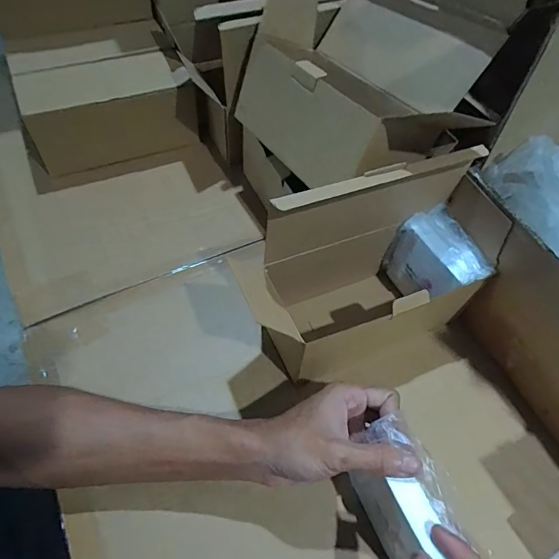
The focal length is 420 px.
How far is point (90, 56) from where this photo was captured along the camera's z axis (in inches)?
22.52

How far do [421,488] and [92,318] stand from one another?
1.188ft

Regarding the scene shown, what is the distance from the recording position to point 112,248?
0.512 meters

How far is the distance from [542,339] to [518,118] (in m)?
0.205

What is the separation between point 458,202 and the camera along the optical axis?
0.450 meters

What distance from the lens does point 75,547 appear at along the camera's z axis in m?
0.339

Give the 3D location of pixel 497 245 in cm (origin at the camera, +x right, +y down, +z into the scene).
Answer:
(21.3, -3.3, 41.5)

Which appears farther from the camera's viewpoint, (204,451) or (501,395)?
(501,395)

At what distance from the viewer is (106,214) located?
1.764 ft

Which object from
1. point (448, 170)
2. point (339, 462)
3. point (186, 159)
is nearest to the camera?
point (339, 462)

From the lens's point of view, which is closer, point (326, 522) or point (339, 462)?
point (339, 462)

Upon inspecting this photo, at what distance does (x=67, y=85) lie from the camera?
54.8 cm

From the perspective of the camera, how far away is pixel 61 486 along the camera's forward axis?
0.346 meters

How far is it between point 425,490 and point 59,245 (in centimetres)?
46.2

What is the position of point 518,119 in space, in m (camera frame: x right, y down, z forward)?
(0.210, -0.141, 0.373)

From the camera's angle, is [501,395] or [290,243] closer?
[290,243]

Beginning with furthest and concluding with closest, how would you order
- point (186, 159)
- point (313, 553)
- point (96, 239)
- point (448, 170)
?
point (186, 159) > point (96, 239) > point (448, 170) > point (313, 553)

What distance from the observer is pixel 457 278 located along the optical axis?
0.418 m

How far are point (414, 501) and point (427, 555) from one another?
0.107 feet

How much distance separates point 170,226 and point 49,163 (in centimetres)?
18.8

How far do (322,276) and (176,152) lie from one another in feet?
1.041

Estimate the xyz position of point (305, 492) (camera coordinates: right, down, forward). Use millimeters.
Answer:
(23, 192, 381)

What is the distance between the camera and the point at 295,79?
426 mm
